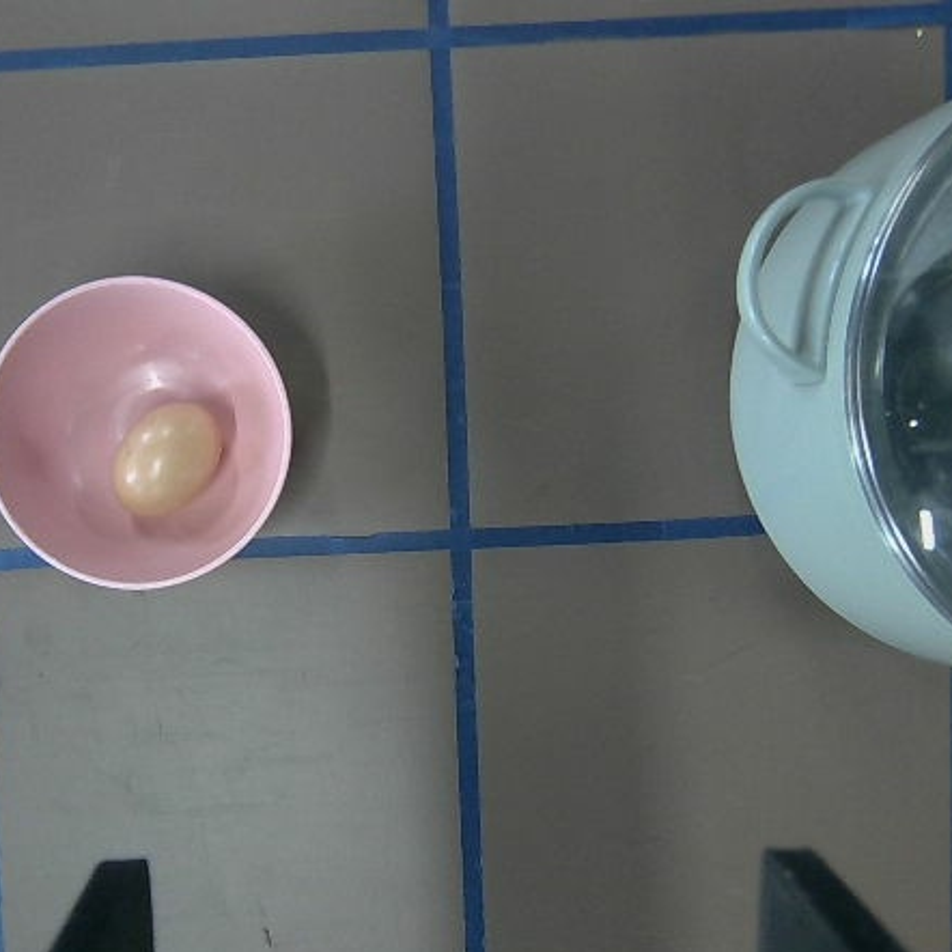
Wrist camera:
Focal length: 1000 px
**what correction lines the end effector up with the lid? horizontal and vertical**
Right 0.241 meters / up 0.102 meters.

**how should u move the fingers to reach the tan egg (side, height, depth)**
Left 0.105 meters / up 0.057 meters / forward 0.308 meters.

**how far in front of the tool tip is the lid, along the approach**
0.285 meters.

